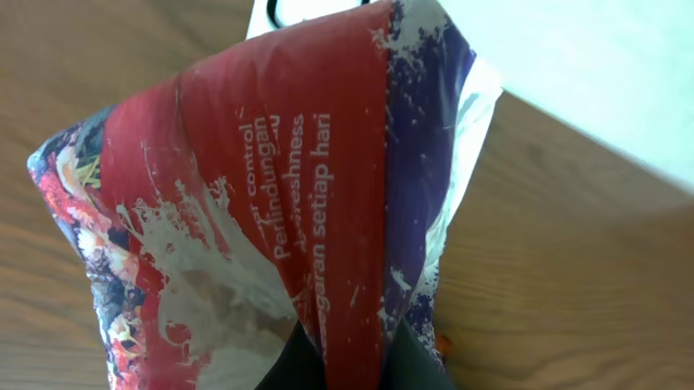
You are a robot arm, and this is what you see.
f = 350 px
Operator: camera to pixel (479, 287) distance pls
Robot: about 32.4 cm
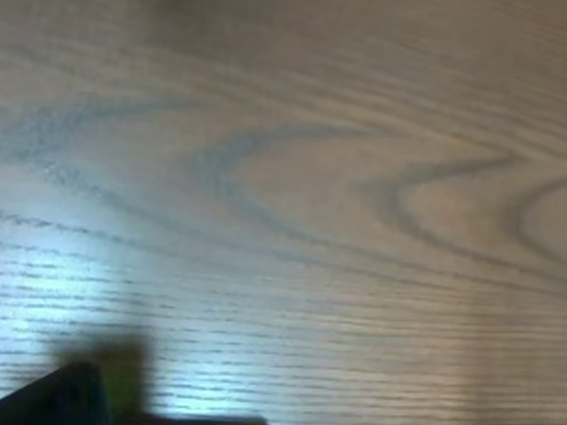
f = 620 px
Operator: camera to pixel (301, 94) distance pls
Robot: about 36.9 cm
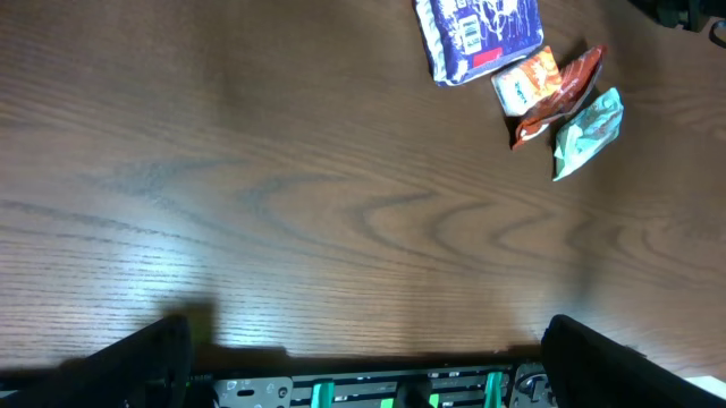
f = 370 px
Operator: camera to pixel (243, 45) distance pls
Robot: about 33.1 cm
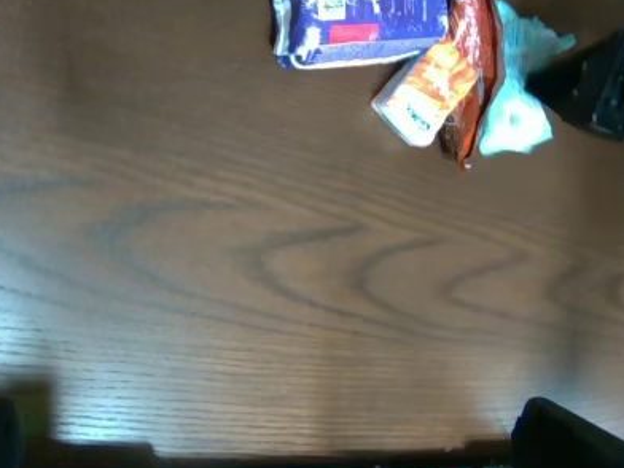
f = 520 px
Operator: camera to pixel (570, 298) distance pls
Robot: about 58.6 cm
